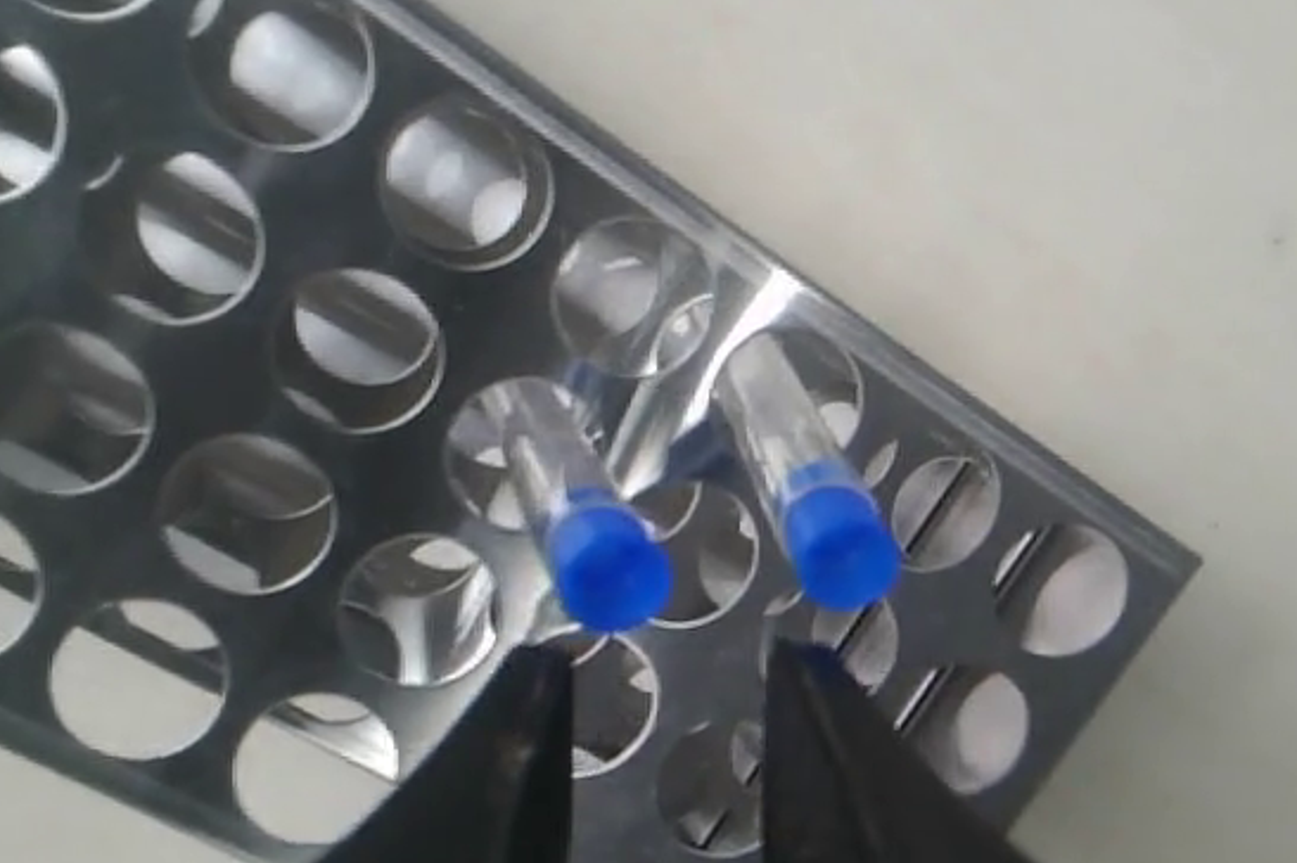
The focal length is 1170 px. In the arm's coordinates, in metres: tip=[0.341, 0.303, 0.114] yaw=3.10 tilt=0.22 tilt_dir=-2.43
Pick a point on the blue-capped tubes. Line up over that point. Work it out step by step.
Blue-capped tubes: pixel (608, 563)
Going straight down, the gripper lands at: (568, 440)
Error right in the picture ~ -0.006 m (measured in the arm's xy plane; from this camera angle, the point appears right of the landing spot)
Error up in the picture ~ 0.015 m (measured in the arm's xy plane; from this camera angle, the point appears below the landing spot)
Picture right, in the arm's axes = (cos(yaw), sin(yaw)) = (cos(3.10), sin(3.10)) = (-0.999, 0.042)
Picture up, in the arm's axes = (-sin(yaw), cos(yaw)) = (-0.042, -0.999)
Move = error right * picture right + error up * picture up = -0.006 * (-0.999, 0.042) + 0.015 * (-0.042, -0.999) = (0.005, -0.015) m
New position = tip + move = (0.341, 0.303) + (0.005, -0.015) = (0.346, 0.288) m
Distance to move = sqrt(0.005**2 + (-0.015)**2) = 0.016 m
Already lined up (within 0.02 m)? 0.016 < 0.02, so yes
